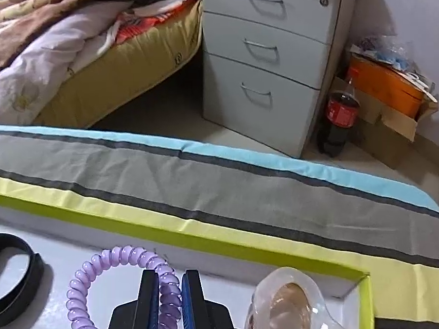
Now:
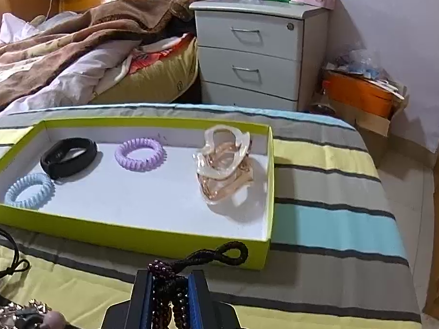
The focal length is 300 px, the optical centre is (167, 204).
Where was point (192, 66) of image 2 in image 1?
[194, 34]
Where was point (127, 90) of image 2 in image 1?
[113, 66]
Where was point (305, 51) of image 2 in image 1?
[336, 32]
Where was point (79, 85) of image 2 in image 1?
[48, 65]
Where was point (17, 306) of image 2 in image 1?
out of view
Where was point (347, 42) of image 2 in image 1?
[376, 24]
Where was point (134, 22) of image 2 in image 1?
out of view
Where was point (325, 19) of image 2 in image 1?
out of view
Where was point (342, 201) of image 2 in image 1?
out of view
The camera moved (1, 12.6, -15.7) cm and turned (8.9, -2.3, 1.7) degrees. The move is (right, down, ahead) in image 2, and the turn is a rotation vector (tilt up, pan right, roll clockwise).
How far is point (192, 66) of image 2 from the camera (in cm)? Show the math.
Same point in image 1: (194, 34)
Lens distortion: too large to triangulate
Depth ≈ 101.5 cm
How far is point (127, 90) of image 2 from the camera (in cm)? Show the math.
Same point in image 1: (113, 66)
Lens distortion: too large to triangulate
Depth ≈ 88.0 cm
